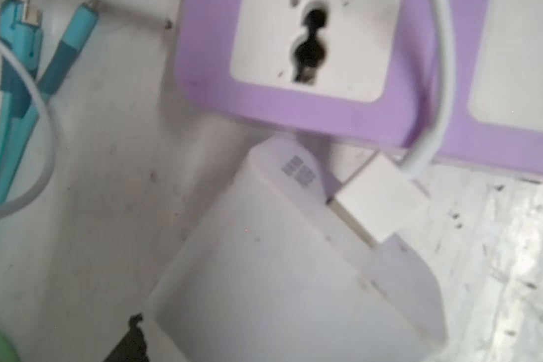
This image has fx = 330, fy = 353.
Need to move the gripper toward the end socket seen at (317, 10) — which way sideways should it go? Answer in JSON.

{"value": "right"}

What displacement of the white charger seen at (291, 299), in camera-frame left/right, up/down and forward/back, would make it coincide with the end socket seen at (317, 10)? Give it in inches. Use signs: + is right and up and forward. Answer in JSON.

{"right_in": 0.3, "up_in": 2.3, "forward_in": 0.4}

